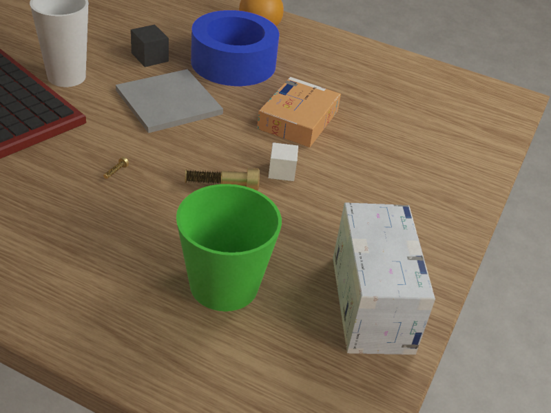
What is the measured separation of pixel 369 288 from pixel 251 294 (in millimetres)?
116

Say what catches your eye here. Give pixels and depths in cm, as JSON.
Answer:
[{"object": "cup", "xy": [226, 231], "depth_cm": 70.1}, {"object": "bolt", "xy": [120, 164], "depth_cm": 80.6}, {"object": "block", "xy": [149, 45], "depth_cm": 95.6}]

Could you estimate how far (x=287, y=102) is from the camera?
0.893 metres

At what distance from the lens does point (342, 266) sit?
27.10 inches

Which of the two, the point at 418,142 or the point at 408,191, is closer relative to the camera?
the point at 408,191

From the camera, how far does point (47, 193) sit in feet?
2.534

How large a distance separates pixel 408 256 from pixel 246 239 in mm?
152

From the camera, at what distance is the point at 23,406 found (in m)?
1.329

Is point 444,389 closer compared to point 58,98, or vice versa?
point 58,98

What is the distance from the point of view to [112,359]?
62.5cm

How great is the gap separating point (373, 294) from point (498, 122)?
1.443ft

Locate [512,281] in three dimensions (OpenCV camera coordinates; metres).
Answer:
(0.533, 0.169, 1.684)

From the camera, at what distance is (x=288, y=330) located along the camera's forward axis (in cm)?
66.6

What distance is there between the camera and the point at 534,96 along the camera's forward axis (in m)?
1.013

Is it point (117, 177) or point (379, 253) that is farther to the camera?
point (117, 177)

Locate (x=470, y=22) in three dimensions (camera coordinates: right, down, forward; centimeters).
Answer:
(68.5, -64.8, 264.1)

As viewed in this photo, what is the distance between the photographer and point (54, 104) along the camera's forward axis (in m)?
0.861

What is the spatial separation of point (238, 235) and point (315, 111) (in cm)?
24.3
